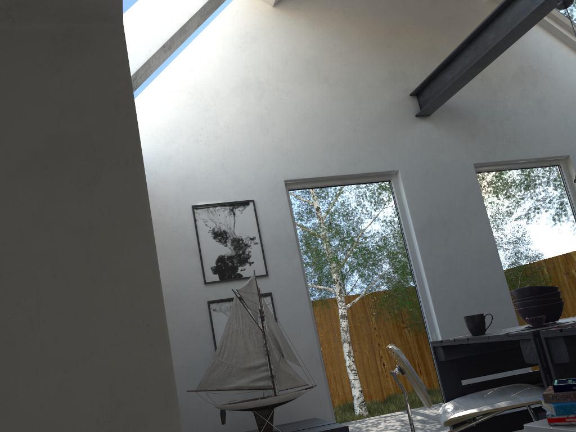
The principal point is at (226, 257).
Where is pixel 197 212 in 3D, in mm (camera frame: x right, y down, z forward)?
(-214, -326, 3561)

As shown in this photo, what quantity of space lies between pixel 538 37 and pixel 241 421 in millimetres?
4412

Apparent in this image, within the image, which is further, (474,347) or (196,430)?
(196,430)

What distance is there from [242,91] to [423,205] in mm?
1689

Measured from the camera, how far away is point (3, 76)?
1660 mm

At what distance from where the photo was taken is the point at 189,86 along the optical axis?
3784 millimetres

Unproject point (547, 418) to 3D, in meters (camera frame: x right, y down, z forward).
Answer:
(1.08, 0.54, 1.66)

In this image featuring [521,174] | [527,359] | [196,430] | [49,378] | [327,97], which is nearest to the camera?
[49,378]

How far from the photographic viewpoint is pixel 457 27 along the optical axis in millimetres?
4410

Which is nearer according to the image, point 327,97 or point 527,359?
point 527,359

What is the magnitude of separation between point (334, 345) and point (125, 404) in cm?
241

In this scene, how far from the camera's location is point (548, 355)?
2067 millimetres

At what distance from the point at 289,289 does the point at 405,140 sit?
1.64 metres

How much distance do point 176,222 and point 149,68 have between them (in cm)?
112

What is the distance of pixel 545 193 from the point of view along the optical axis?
4.27 m

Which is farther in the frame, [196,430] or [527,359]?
[196,430]

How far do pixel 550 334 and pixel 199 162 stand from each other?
8.07ft

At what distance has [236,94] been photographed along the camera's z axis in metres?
3.84

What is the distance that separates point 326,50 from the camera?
4.09 m

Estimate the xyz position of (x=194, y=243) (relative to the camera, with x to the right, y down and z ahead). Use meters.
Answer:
(-0.23, -0.11, 3.52)

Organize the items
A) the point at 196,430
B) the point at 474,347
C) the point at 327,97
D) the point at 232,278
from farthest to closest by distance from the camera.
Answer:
the point at 327,97 → the point at 232,278 → the point at 196,430 → the point at 474,347

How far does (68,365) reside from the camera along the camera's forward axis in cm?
149

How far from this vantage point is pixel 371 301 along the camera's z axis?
377 centimetres
